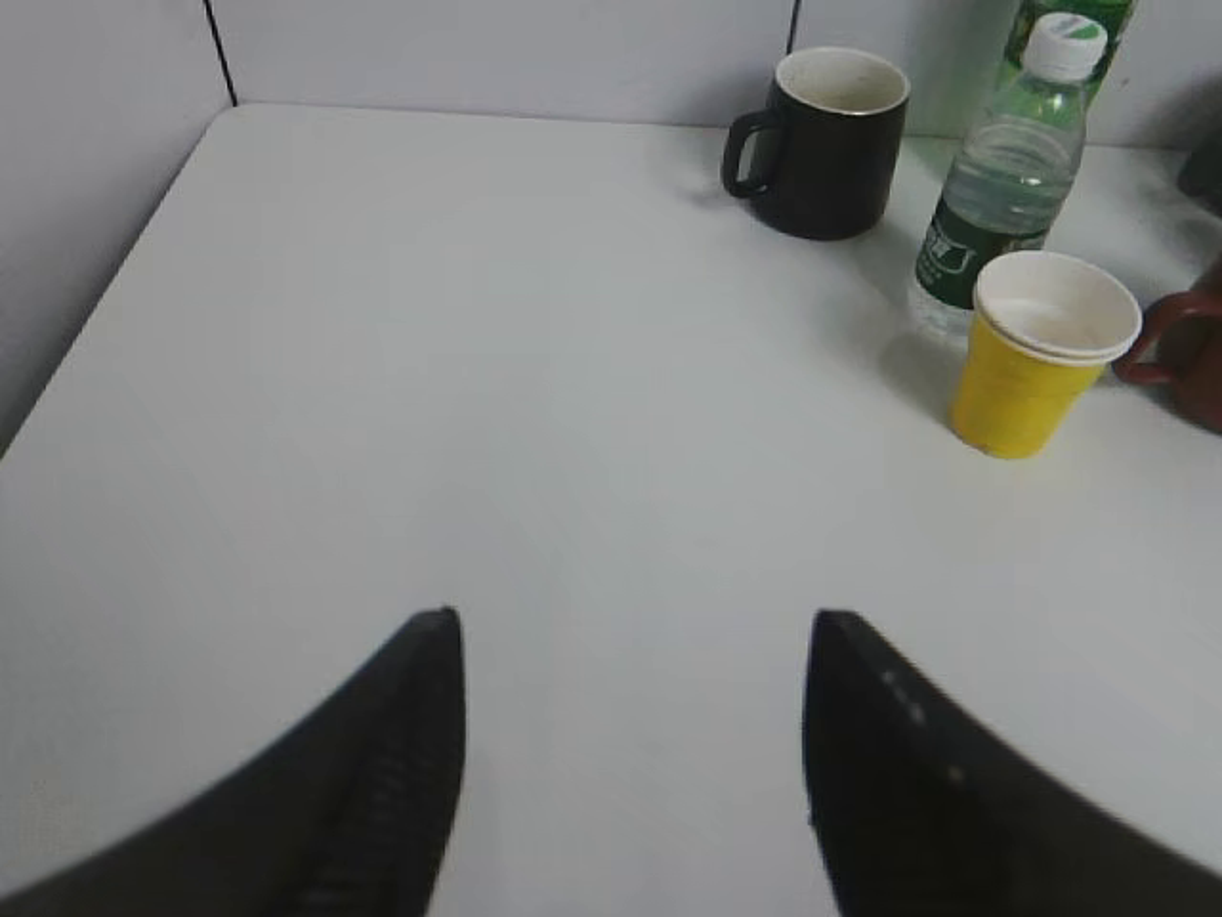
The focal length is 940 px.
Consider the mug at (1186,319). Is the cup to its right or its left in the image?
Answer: left
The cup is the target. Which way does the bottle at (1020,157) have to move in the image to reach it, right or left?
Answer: left
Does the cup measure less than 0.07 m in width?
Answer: no
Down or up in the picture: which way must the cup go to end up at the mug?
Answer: down
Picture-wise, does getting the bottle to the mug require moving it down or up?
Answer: down
